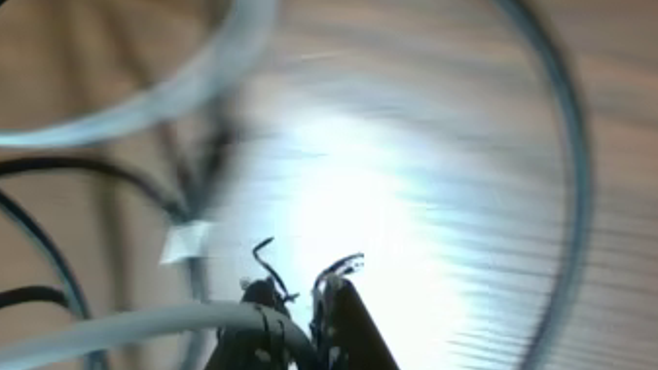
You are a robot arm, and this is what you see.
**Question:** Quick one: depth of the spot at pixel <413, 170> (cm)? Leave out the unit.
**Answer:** 17.1

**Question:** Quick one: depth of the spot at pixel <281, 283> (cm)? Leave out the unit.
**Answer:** 19.7

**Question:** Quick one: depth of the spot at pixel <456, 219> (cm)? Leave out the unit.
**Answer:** 17.4

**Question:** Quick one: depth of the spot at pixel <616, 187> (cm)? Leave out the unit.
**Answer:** 16.0

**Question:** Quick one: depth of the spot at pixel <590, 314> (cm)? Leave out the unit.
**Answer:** 17.7

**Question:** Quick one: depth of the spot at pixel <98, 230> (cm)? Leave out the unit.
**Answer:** 20.7

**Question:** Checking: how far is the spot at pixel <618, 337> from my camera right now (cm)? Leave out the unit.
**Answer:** 17.8

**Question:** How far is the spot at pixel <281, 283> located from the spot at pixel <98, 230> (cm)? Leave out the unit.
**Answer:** 6.4

